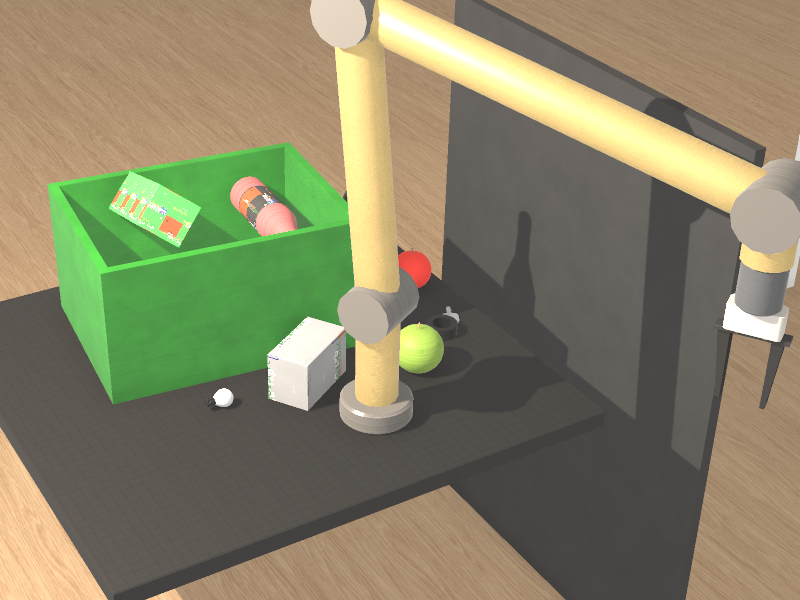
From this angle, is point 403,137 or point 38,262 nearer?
point 38,262

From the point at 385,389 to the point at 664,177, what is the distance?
0.56 m

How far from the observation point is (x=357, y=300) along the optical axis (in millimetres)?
1890

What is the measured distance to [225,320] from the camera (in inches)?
80.69

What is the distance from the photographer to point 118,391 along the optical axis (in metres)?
2.03

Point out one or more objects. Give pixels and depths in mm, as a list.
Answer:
- box (306,363): 1997 mm

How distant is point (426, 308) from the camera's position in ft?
7.50

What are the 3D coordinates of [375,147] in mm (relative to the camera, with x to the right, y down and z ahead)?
(-31, -196, 1793)

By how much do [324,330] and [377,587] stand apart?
82.8 centimetres

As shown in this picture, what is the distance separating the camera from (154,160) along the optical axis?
4.32m

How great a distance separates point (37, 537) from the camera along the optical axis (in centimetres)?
281.5

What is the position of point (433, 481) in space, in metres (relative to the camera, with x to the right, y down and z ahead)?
(0.046, 0.250, 1.919)

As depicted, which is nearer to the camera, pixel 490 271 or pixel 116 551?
pixel 116 551

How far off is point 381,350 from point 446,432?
16.3 cm

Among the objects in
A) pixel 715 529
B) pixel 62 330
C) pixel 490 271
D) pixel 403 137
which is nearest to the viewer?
pixel 62 330

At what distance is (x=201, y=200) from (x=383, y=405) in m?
0.52

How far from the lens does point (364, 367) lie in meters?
1.96

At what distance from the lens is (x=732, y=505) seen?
2962 millimetres
